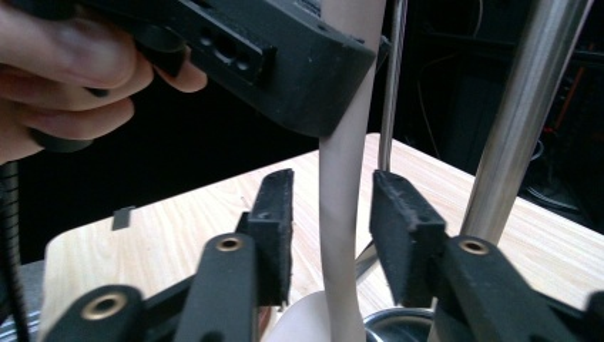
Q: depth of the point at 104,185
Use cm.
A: Approximately 100.1 centimeters.
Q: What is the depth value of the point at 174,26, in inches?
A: The camera is 2.9 inches from the point at 174,26.
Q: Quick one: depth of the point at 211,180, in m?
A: Close to 1.196 meters.
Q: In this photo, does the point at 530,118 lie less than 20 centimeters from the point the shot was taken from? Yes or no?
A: Yes.
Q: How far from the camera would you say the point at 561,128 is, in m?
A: Roughly 1.477 meters.
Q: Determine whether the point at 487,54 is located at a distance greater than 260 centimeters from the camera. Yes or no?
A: No.
